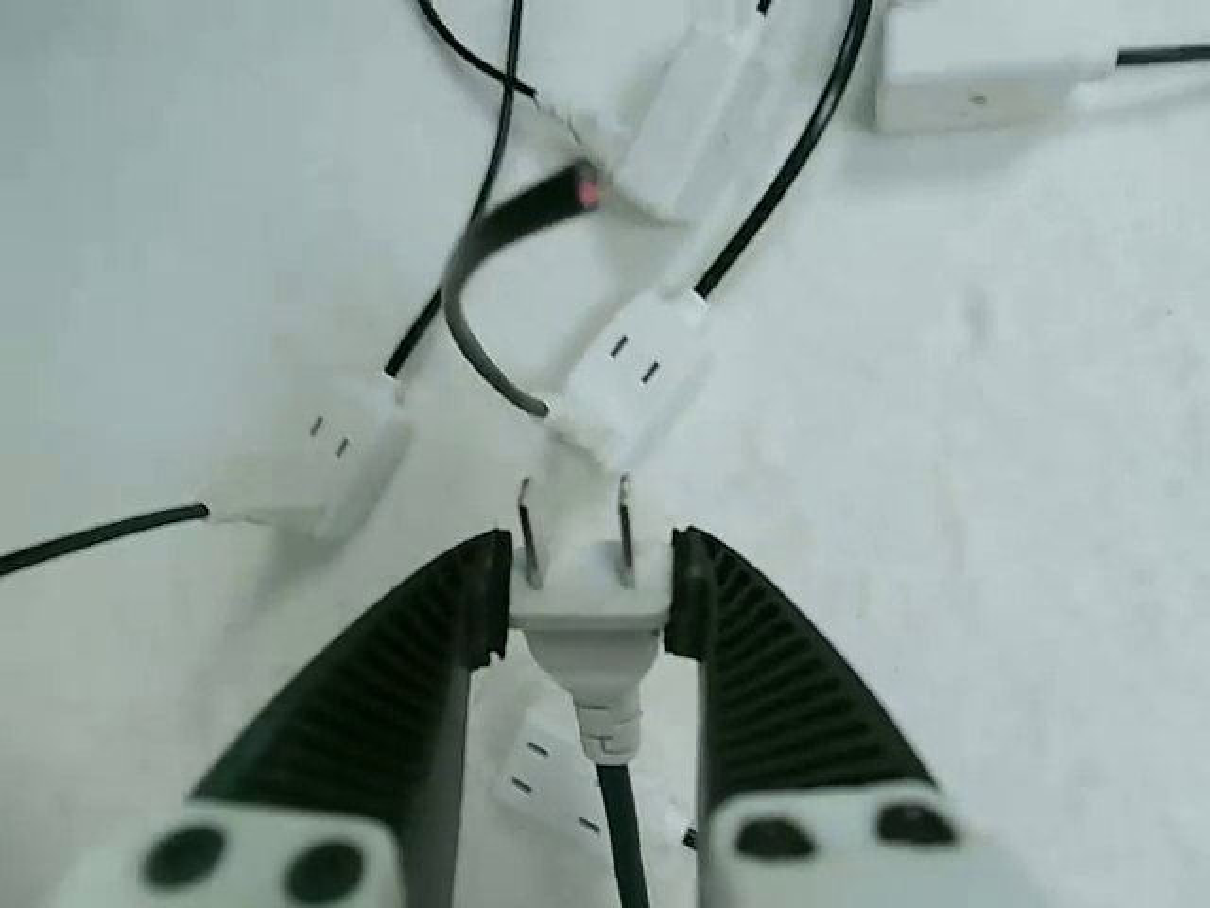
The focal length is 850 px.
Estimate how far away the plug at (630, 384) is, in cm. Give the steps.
Physical span ≈ 5.7 cm
Edges: (586, 449), (694, 293)
Apparent span = √((694 − 586)² + (449 − 293)²) = 190 px
Depth = focal length × physical span ÷ apparent span = 850 × 5.7 ÷ 190 = 25.5 cm
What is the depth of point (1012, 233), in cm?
23.4
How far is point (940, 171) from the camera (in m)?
0.239
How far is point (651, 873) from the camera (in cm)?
25.6
